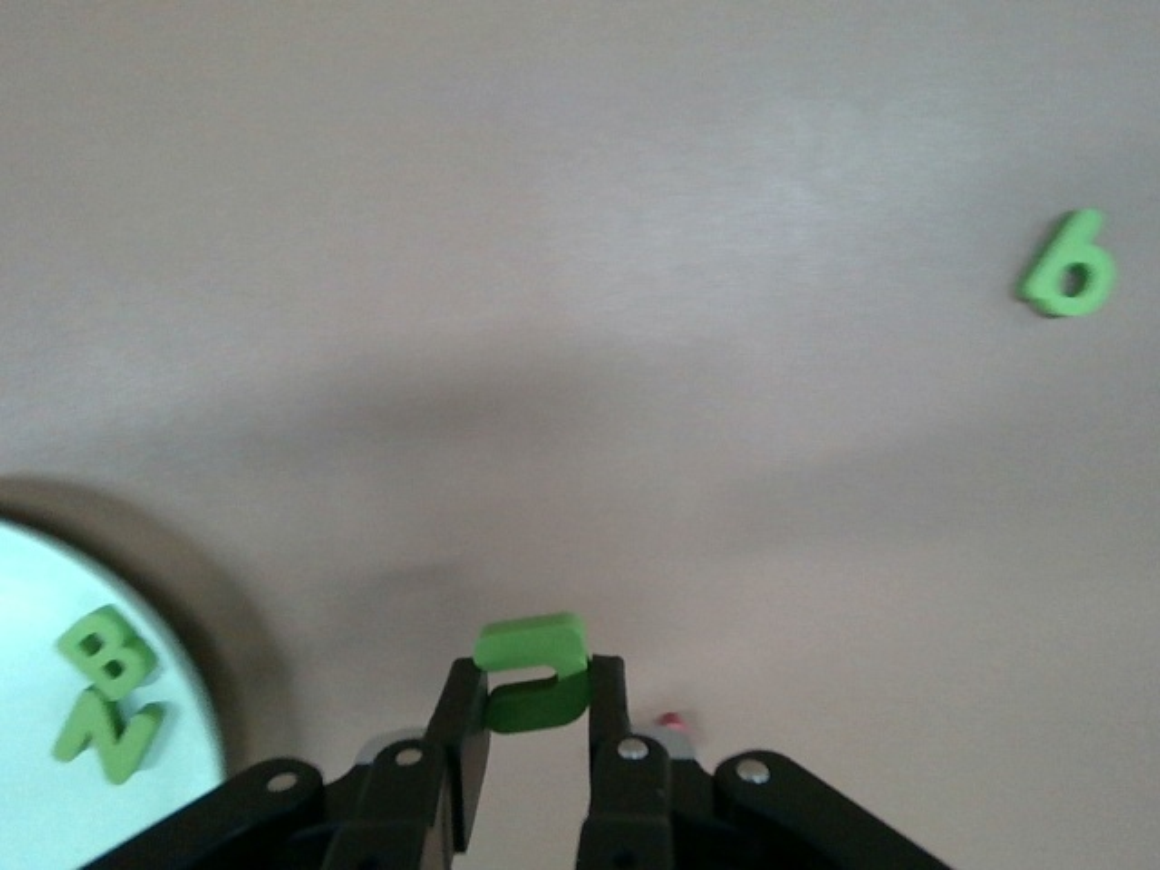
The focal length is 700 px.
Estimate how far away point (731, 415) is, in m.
0.248
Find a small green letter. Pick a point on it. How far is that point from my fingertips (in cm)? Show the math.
Where the fingertips would meet: pixel (537, 693), depth: about 16.4 cm
Small green letter: pixel (1073, 252), depth: about 23.0 cm
Forward = object depth - fingertip depth = 23.0 - 16.4 = 6.6 cm
Right of the fingertips: about 17.3 cm
Down from the fingertips: about -12.1 cm
Straight-line distance = sqrt(forward^2 + right^2 + down^2) = sqrt(6.6^2 + 17.3^2 + (-12.1)^2) = 22.1 cm
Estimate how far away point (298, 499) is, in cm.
25.4
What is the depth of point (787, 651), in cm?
26.3
